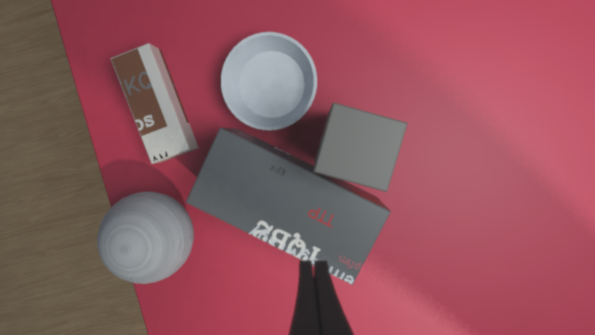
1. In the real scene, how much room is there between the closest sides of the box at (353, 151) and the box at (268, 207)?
0.4 cm
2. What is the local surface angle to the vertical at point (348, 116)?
90°
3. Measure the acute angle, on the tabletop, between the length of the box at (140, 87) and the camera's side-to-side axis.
70°
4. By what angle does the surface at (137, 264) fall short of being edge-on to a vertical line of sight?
68°
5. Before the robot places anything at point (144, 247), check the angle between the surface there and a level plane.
22°
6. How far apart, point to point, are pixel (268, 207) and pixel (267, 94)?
9.7 cm
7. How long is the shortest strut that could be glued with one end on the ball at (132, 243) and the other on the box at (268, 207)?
1.6 cm
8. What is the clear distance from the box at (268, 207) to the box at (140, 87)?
2.2 cm
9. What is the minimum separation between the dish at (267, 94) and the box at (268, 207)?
0.7 cm
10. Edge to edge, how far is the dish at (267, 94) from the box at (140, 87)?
3.8 cm
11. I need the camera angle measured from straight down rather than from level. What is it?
6°
